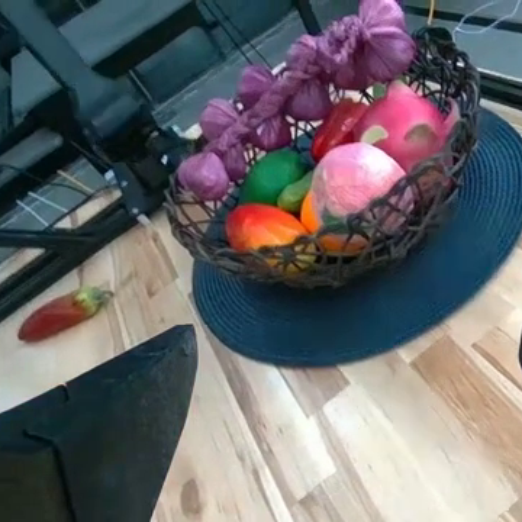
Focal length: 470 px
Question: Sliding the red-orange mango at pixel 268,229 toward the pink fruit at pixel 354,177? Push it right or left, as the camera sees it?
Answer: right

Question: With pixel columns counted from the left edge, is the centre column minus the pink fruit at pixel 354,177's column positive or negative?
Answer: negative

